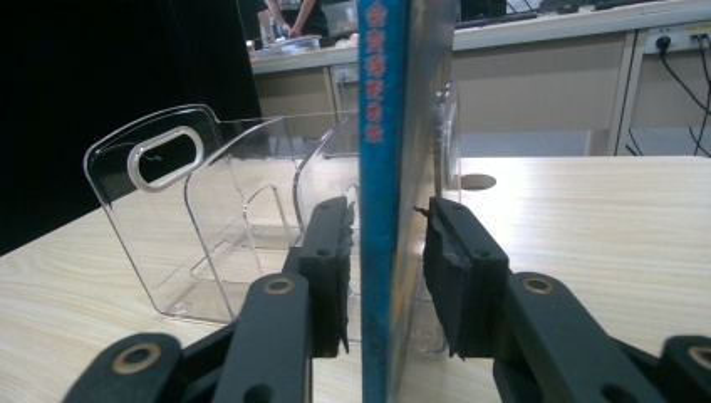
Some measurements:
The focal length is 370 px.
> Please determine how far apart the point at (31, 227) and the holder at (208, 219) are. Round it. Spell it out.
one hundred twenty centimetres
> Who is nearer to the camera, the point at (170, 220) or the holder at (208, 219)?
the holder at (208, 219)
> How far away from the viewer does the point at (101, 158) sit? Round it. Spell it out.
twenty-six centimetres
